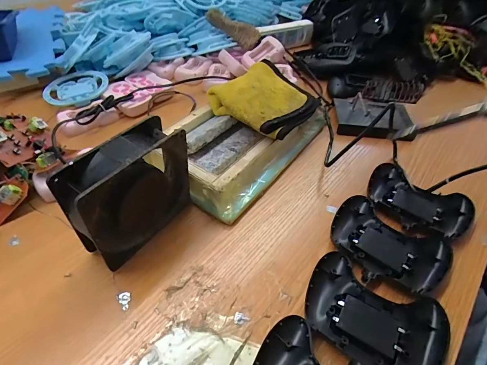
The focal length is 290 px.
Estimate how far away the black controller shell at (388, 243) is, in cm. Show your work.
Opposite edges: (332, 221), (441, 282)
Actual size ≈ 14.1 cm
Size in the image = √((441 − 332)² + (282 − 221)²) = 125 px
Distance from the camera = focal length × actual size / size in the image = 290 × 14.1 / 125 = 32.7 cm
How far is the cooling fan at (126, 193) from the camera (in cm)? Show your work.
Opposite edges: (63, 213), (186, 137)
Actual size ≈ 14.6 cm
Size in the image = √((186 − 63)² + (213 − 137)²) = 145 px
Distance from the camera = focal length × actual size / size in the image = 290 × 14.6 / 145 = 29.2 cm
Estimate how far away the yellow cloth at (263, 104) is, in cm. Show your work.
Opposite edges: (214, 85), (282, 139)
Actual size ≈ 13.3 cm
Size in the image = √((282 − 214)² + (139 − 85)²) = 87 px
Distance from the camera = focal length × actual size / size in the image = 290 × 13.3 / 87 = 44.3 cm
